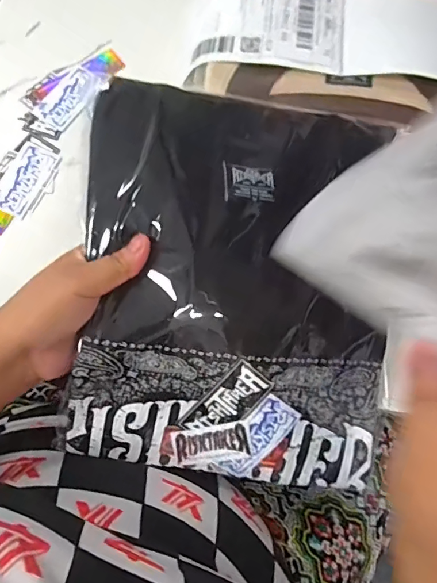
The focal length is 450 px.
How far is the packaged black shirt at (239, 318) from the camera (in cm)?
31.0
